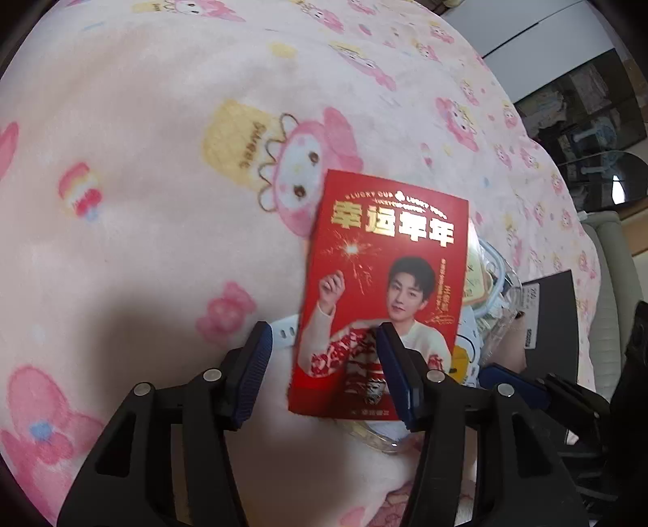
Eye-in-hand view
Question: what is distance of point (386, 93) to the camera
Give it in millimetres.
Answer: About 173 mm.

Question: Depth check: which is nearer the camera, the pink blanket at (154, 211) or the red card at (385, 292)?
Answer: The pink blanket.

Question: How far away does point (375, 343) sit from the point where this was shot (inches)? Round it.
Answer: About 5 in.

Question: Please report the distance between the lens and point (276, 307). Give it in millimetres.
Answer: About 109 mm.

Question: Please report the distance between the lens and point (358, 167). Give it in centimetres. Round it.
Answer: About 14 cm.

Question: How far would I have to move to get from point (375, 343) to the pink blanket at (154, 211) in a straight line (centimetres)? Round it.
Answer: About 12 cm.

